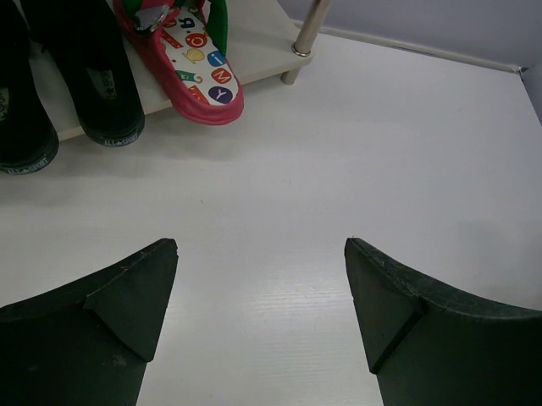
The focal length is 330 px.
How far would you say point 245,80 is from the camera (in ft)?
1.480

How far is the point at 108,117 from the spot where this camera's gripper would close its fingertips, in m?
0.262

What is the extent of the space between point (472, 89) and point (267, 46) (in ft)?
1.557

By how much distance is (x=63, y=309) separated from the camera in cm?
7.2

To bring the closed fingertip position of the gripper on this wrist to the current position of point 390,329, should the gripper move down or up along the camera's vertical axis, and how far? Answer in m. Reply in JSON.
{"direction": "down", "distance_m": 0.019}

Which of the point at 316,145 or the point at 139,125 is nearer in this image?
the point at 139,125

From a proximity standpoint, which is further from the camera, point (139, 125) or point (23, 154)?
point (139, 125)

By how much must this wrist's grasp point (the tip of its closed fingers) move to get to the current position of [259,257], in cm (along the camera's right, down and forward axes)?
(-1.2, 4.7, 27.4)

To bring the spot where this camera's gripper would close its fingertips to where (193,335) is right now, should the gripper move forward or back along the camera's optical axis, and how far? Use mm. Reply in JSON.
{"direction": "forward", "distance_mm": 219}

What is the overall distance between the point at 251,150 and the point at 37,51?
0.276m

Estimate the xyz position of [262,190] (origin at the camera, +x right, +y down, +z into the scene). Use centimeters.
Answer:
(-1.6, -2.4, 46.1)

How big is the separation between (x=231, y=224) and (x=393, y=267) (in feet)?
1.114

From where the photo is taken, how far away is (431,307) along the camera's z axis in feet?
0.237

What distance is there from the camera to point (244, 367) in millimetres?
369

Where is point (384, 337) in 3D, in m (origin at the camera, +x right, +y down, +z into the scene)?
(0.034, 0.040, 0.101)

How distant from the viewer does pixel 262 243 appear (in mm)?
432

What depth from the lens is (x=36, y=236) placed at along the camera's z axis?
363 mm

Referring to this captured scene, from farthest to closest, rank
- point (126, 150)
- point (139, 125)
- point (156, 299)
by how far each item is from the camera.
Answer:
point (126, 150) → point (139, 125) → point (156, 299)

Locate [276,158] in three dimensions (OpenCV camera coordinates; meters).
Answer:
(0.005, -0.072, 0.488)

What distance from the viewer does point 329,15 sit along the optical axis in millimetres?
626

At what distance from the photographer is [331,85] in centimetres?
57.7

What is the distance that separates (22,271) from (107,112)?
0.631 ft

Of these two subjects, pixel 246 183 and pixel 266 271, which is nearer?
pixel 266 271

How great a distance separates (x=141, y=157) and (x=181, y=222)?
0.341ft

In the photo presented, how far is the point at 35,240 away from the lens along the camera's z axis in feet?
1.185

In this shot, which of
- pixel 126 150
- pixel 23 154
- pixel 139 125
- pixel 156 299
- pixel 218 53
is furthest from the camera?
pixel 126 150

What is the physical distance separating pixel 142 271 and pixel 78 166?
0.359 m
